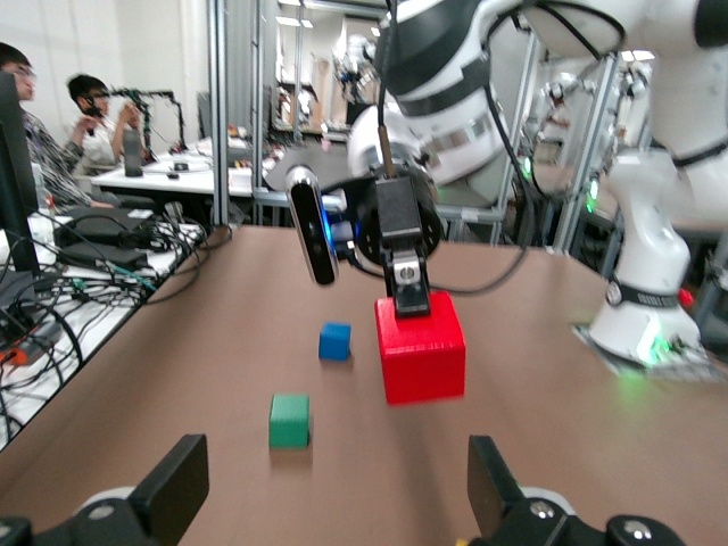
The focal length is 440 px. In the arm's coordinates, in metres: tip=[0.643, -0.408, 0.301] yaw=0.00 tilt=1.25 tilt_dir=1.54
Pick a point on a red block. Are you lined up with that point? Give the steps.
Red block: pixel (421, 347)
Going straight down, the gripper lands: below the picture
Offset right in the picture ≈ 0.053 m
Offset up in the picture ≈ 0.146 m
Picture right, in the arm's axes = (cos(yaw), sin(yaw)) = (cos(0.00), sin(0.00)) = (1.000, 0.000)
Picture up, in the arm's axes = (-sin(yaw), cos(yaw)) = (0.000, 1.000)
Move = offset right × picture right + offset up × picture up = 0.053 × (1.000, 0.000) + 0.146 × (0.000, 1.000) = (0.053, 0.146) m
Goal = tip + move = (0.643, -0.408) + (0.053, 0.146) = (0.696, -0.262) m
Length of the move = √(0.053² + 0.146²) = 0.155 m
Lined up (within 0.02 m)? 0.155 ≥ 0.02, so no
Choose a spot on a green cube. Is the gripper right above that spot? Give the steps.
Green cube: pixel (287, 425)
Going straight down, the gripper lands: below the picture
Offset right in the picture ≈ -0.073 m
Offset up in the picture ≈ 0.323 m
Picture right, in the arm's axes = (cos(yaw), sin(yaw)) = (cos(0.00), sin(0.00)) = (1.000, 0.000)
Picture up, in the arm's axes = (-sin(yaw), cos(yaw)) = (0.000, 1.000)
Move = offset right × picture right + offset up × picture up = -0.073 × (1.000, 0.000) + 0.323 × (0.000, 1.000) = (-0.073, 0.323) m
Goal = tip + move = (0.643, -0.408) + (-0.073, 0.323) = (0.570, -0.085) m
Length of the move = √((-0.073)² + 0.323²) = 0.331 m
Lined up (within 0.02 m)? 0.331 ≥ 0.02, so no
